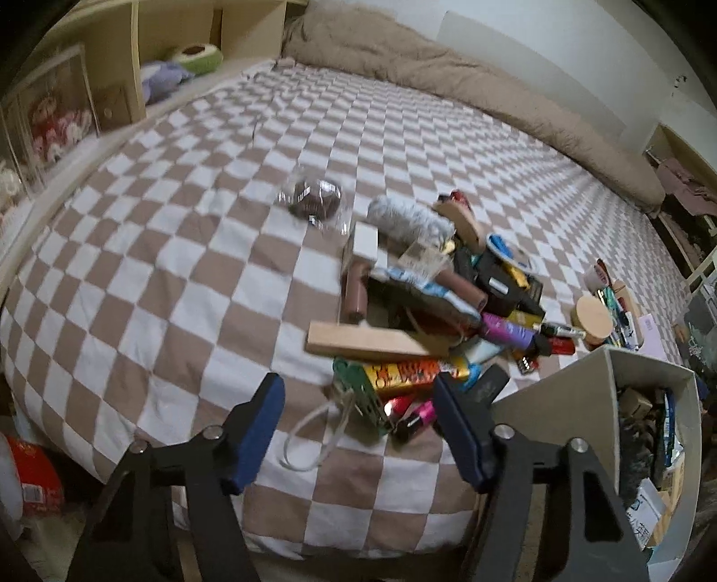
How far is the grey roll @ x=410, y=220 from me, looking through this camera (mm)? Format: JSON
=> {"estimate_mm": 239}
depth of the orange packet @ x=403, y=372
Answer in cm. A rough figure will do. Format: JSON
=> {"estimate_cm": 17}
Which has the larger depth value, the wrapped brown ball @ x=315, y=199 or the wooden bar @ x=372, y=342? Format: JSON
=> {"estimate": "wrapped brown ball"}
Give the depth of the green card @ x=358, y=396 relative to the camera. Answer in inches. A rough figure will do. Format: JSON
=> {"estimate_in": 6}
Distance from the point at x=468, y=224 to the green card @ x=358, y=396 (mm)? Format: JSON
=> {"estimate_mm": 231}
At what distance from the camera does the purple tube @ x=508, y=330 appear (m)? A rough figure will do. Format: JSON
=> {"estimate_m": 0.21}
